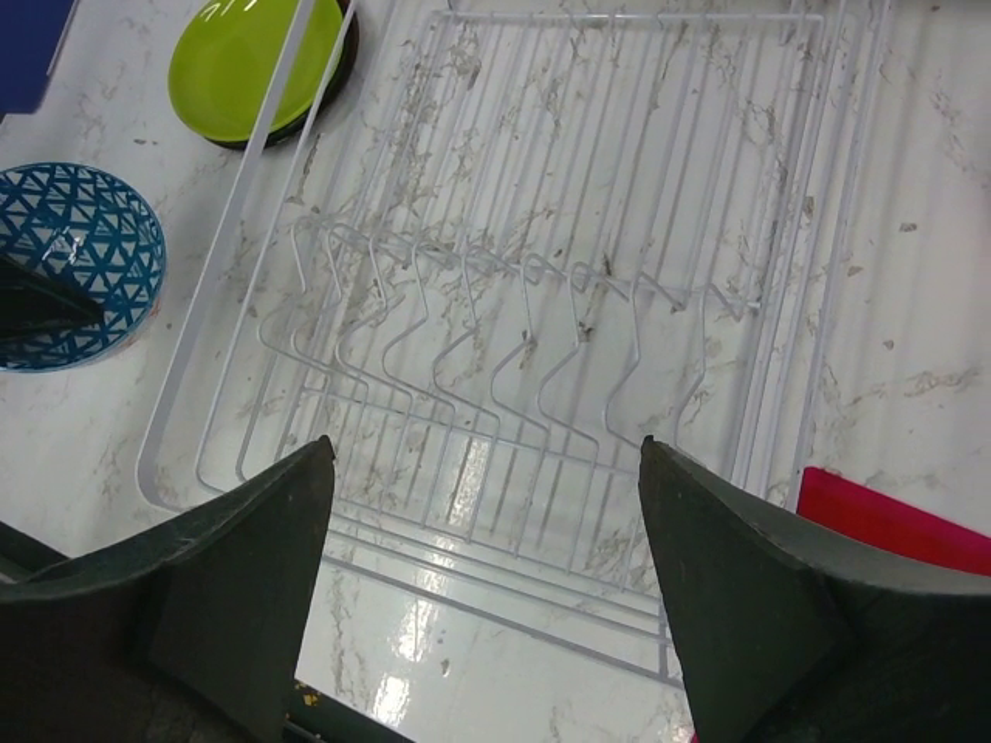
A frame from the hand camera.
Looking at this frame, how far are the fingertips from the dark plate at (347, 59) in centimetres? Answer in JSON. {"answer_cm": 41.3}
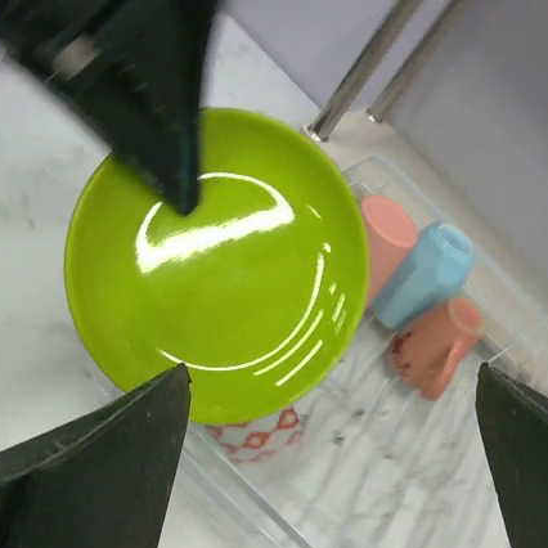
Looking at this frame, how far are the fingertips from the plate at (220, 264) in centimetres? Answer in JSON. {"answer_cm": 13.0}
